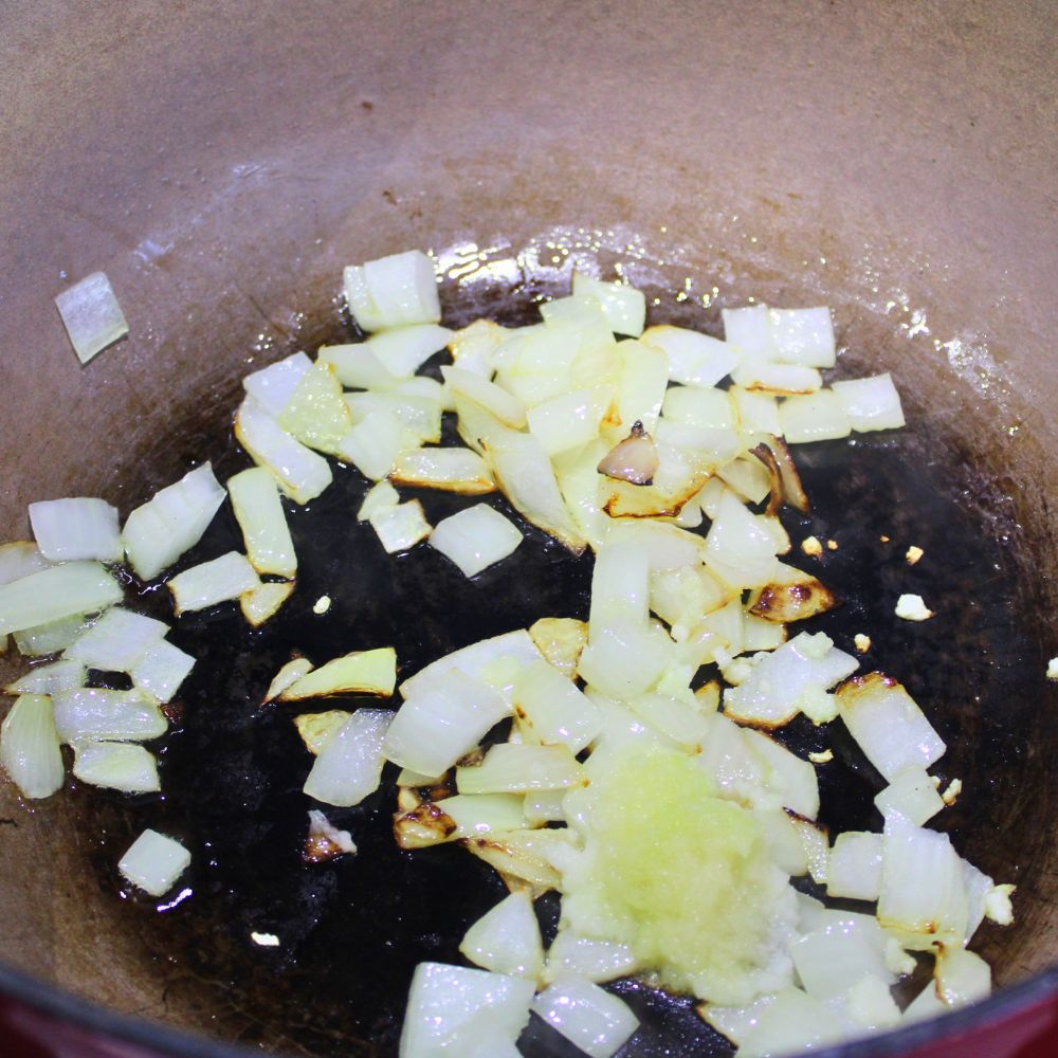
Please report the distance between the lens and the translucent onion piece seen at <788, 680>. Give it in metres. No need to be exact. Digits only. 0.27
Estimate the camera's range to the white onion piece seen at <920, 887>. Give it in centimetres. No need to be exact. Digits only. 25
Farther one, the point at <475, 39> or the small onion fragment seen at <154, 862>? point at <475, 39>
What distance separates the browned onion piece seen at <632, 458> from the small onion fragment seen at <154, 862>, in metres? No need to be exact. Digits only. 0.10
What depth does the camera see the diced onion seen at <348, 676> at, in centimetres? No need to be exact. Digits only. 27
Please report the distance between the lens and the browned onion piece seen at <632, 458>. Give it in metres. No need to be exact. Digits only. 0.28
